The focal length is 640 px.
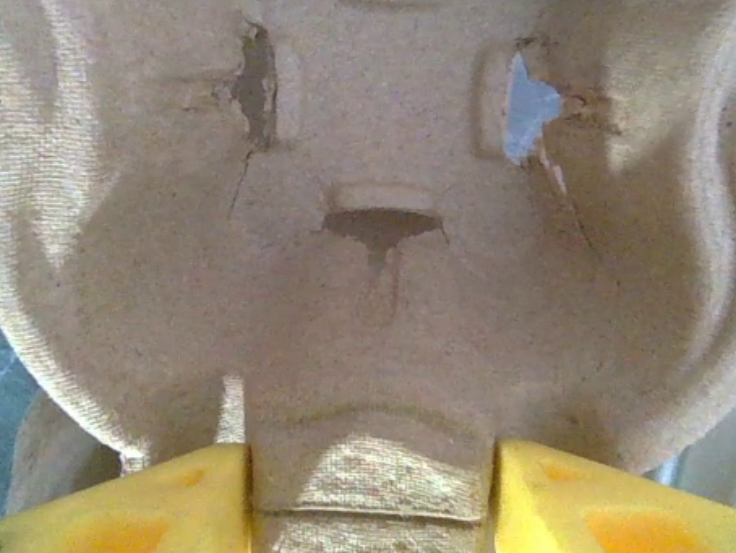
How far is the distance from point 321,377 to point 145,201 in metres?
0.036

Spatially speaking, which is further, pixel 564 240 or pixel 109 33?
pixel 564 240

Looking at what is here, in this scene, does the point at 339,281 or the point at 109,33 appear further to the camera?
the point at 339,281

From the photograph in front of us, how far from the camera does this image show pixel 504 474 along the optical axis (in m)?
0.086

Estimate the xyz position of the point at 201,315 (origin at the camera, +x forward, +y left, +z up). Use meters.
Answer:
(0.098, 0.026, -0.006)

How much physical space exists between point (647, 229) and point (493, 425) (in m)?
0.035

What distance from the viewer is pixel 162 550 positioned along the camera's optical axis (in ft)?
0.213

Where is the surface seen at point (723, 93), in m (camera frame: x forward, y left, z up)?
(0.077, -0.044, 0.023)

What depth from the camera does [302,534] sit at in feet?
0.275

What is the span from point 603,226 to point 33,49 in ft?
0.270

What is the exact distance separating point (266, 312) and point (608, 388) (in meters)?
0.052

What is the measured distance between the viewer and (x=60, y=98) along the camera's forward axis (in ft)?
0.254

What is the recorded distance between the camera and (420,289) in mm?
102

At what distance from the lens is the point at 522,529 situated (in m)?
0.079

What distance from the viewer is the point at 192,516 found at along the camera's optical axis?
0.071m

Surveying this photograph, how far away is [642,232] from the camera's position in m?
0.090

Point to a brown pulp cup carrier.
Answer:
(381, 172)
